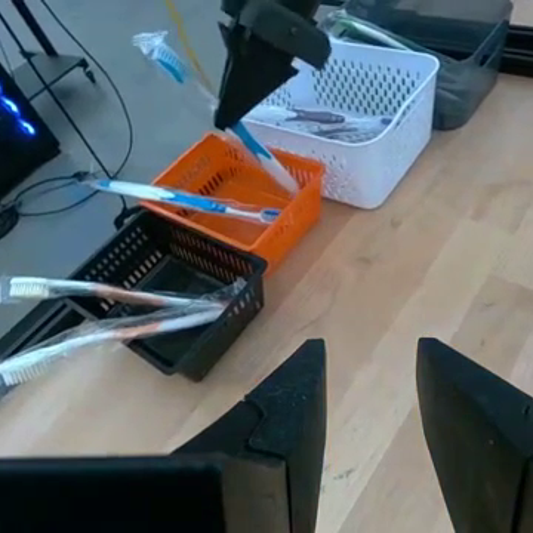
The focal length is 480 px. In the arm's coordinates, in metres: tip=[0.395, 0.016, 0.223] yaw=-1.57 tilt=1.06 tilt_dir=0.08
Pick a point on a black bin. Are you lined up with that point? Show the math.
Black bin: pixel (191, 273)
Going straight down, the gripper lands: below the picture
Offset right in the picture ≈ -0.169 m
Offset up in the picture ≈ 0.236 m
Picture right, in the arm's axes = (cos(yaw), sin(yaw)) = (cos(-1.57), sin(-1.57)) = (0.001, -1.000)
Picture up, in the arm's axes = (-sin(yaw), cos(yaw)) = (1.000, 0.001)
Move = offset right * picture right + offset up * picture up = -0.169 * (0.001, -1.000) + 0.236 * (1.000, 0.001) = (0.236, 0.169) m
Target = tip + move = (0.395, 0.016) + (0.236, 0.169) = (0.631, 0.185) m
Distance to move = sqrt(0.236^2 + 0.169^2) = 0.290 m
Lined up (within 0.02 m)? 0.290 >= 0.02, so no
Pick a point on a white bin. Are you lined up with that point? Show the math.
White bin: pixel (356, 120)
Going straight down, the gripper lands: below the picture
Offset right in the picture ≈ -0.004 m
Offset up in the picture ≈ 0.389 m
Picture right, in the arm's axes = (cos(yaw), sin(yaw)) = (cos(-1.57), sin(-1.57)) = (0.001, -1.000)
Picture up, in the arm's axes = (-sin(yaw), cos(yaw)) = (1.000, 0.001)
Move = offset right * picture right + offset up * picture up = -0.004 * (0.001, -1.000) + 0.389 * (1.000, 0.001) = (0.389, 0.004) m
Target = tip + move = (0.395, 0.016) + (0.389, 0.004) = (0.784, 0.020) m
Distance to move = sqrt(0.389^2 + 0.004^2) = 0.389 m
Lined up (within 0.02 m)? 0.389 >= 0.02, so no
